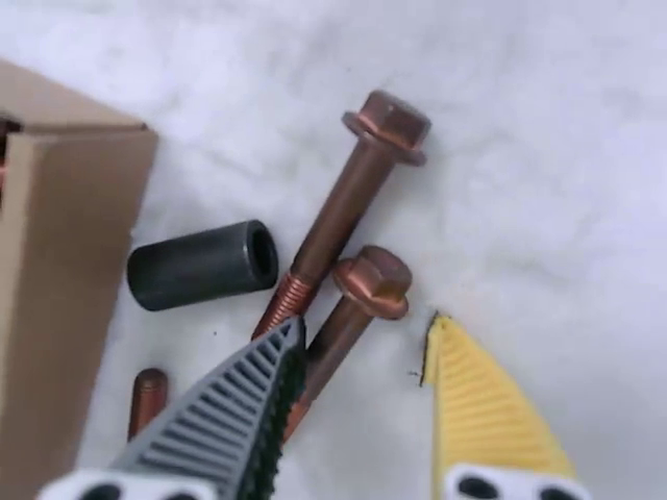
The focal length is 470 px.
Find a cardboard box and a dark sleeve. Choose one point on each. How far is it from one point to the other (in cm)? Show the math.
Cardboard box: pixel (52, 261), depth ~ 10.7 cm
Dark sleeve: pixel (199, 266), depth ~ 12.1 cm
Offset across the image ~ 2.9 cm
Depth offset = 12.1 - 10.7 = 1.4 cm
Straight-line distance = sqrt(offset across the image**2 + depth offset**2) = sqrt(2.9**2 + 1.4**2) = 3.2 cm
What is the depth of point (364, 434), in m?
0.143
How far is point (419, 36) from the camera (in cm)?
11.3
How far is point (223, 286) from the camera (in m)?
0.123
